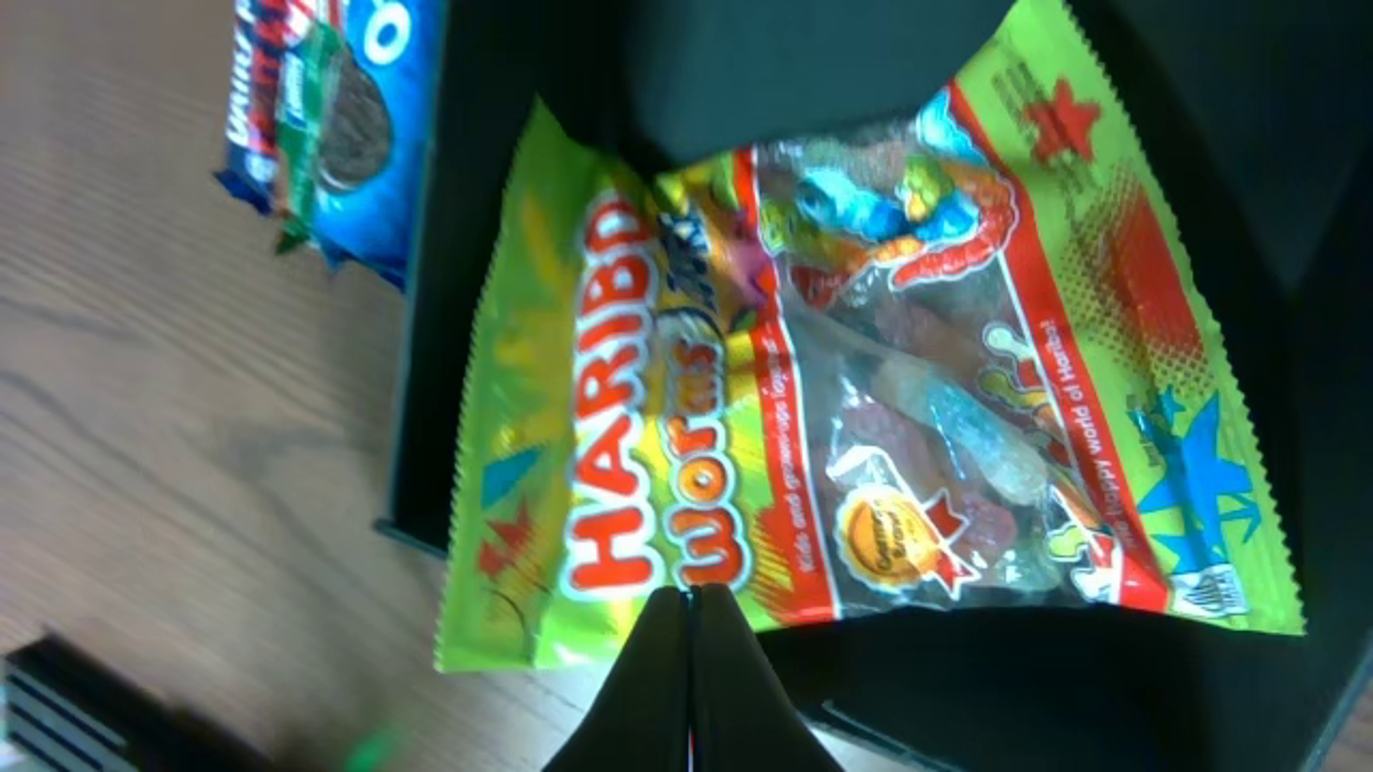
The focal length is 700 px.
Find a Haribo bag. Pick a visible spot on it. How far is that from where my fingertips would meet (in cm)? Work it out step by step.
Where the fingertips would meet: at (678, 638), depth ≈ 9.5 cm
Haribo bag: at (850, 395), depth ≈ 16.0 cm
Ahead = object depth - fingertip depth = 16.0 - 9.5 = 6.5 cm
Right of the fingertips ≈ 3.9 cm
Down from the fingertips ≈ -3.2 cm
Straight-line distance = sqrt(ahead^2 + right^2 + down^2) = sqrt(6.5^2 + 3.9^2 + (-3.2)^2) = 8.2 cm
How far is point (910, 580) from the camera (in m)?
0.153
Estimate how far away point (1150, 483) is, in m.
0.138
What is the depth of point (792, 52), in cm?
19.6
